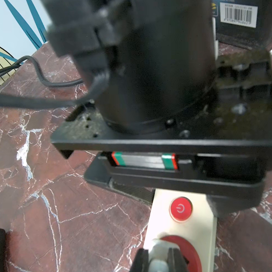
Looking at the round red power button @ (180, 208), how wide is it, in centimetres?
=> 1.7 centimetres.
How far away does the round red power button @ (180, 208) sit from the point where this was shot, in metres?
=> 0.133 metres.
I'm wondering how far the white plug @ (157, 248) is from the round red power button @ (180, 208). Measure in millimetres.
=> 39 millimetres.
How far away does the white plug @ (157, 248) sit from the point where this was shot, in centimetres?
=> 10.0 centimetres.
